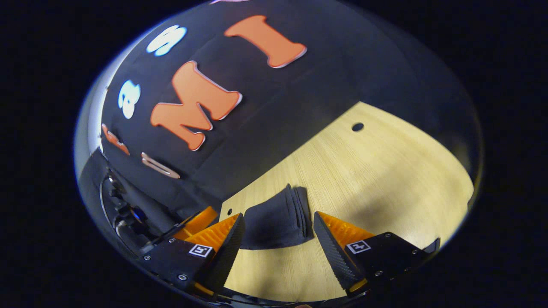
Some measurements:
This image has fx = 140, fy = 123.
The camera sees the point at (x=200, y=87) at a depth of 39.4 cm.
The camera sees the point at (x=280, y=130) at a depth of 60.1 cm.
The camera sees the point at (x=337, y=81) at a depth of 48.1 cm.
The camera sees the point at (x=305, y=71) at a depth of 43.8 cm.
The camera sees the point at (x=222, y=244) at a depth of 7.9 cm.
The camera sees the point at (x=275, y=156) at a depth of 68.7 cm.
